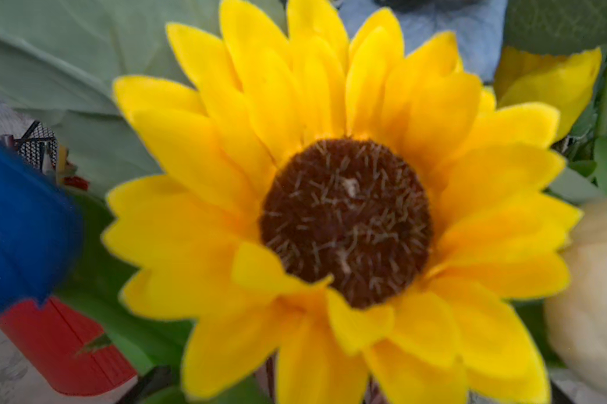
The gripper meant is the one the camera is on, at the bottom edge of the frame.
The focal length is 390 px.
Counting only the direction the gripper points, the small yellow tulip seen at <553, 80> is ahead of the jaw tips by 43 mm.
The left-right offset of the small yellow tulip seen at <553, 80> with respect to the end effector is 53 mm right.
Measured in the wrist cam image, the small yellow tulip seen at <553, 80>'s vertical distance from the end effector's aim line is 60 mm up.
